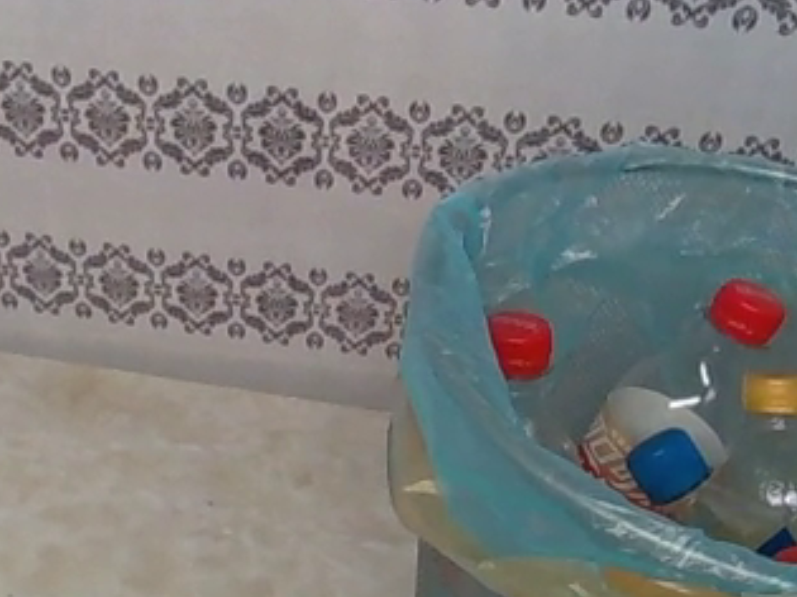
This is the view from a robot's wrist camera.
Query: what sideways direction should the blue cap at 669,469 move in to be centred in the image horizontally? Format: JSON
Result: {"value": "left"}
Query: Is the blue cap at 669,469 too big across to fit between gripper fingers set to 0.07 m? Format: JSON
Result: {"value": false}
